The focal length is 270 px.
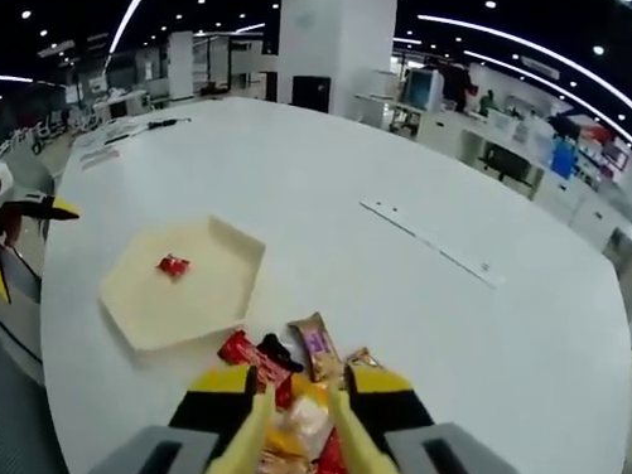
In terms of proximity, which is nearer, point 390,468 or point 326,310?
point 390,468

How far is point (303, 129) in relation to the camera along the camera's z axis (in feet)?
3.039

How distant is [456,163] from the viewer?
82.7 centimetres

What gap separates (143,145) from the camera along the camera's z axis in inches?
29.96

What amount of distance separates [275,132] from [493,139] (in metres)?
1.842

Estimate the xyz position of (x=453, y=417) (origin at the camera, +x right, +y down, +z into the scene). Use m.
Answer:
(0.139, 0.175, 0.190)

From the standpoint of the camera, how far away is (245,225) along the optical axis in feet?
1.353

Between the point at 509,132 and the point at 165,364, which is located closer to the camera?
the point at 165,364

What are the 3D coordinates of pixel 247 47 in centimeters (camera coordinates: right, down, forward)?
(-161.7, -480.0, 524.9)

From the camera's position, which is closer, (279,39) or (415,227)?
(415,227)

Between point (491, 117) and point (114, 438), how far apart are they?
253.5cm

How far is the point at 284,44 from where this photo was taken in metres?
2.715

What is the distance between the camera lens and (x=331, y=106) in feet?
8.745

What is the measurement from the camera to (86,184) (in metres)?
0.515

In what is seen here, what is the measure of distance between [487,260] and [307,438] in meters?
0.406

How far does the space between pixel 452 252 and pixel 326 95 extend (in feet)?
8.777

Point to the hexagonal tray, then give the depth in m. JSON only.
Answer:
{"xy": [179, 285], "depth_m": 0.292}

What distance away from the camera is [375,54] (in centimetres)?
262.5
